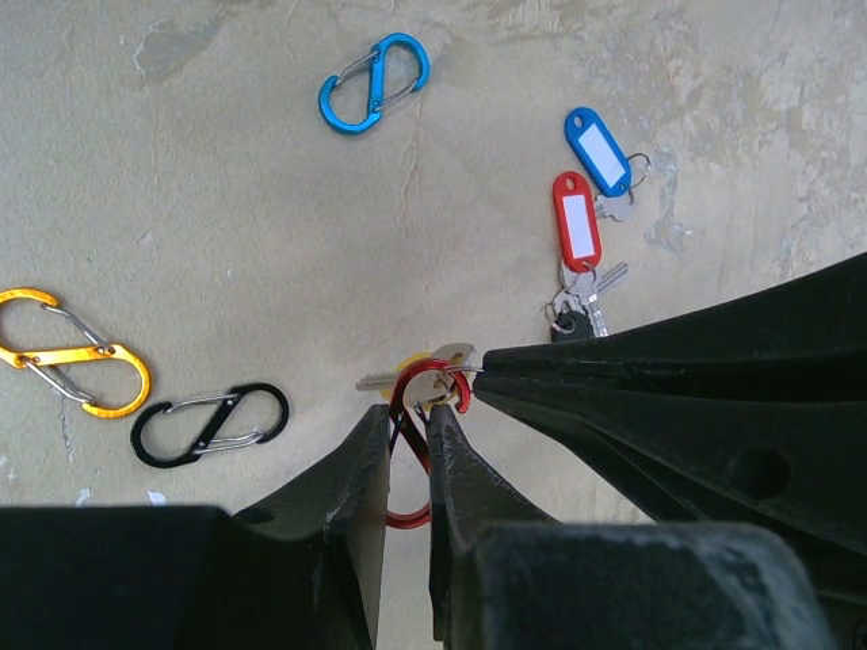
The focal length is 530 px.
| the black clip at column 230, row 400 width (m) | 0.019 |
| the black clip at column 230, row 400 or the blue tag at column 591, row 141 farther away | blue tag |
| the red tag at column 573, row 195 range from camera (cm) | 25.2 |
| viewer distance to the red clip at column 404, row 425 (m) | 0.147 |
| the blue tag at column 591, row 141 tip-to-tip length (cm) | 4.9 |
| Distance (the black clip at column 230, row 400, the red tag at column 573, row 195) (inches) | 7.0 |
